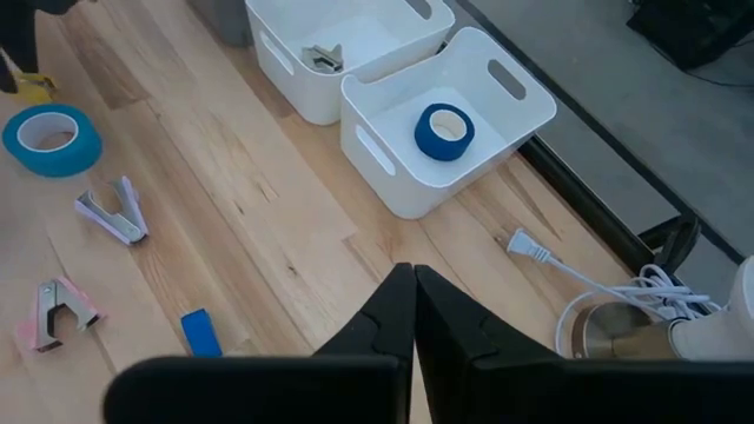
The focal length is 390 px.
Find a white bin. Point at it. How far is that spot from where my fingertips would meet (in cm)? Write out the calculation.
Where the fingertips would meet: at (415, 278), depth ≈ 10.9 cm
White bin: at (412, 180), depth ≈ 31.8 cm
Forward = object depth - fingertip depth = 31.8 - 10.9 = 20.9 cm
Right of the fingertips ≈ 1.8 cm
Down from the fingertips ≈ -4.5 cm
Straight-line distance = √(forward² + right² + down²) = √(20.9² + 1.8² + (-4.5)²) = 21.5 cm
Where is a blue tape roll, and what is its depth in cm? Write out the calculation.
Position in the image: (45, 119)
Edge pixels: (30, 107), (73, 174)
Size in the image = √((73 - 30)² + (174 - 107)²) = 80 px
Actual size ≈ 6.6 cm
Depth = focal length × actual size / size in the image = 390 × 6.6 / 80 = 32.2 cm
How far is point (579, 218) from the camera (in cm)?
43.3
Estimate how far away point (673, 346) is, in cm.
29.7
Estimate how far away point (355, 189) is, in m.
0.39
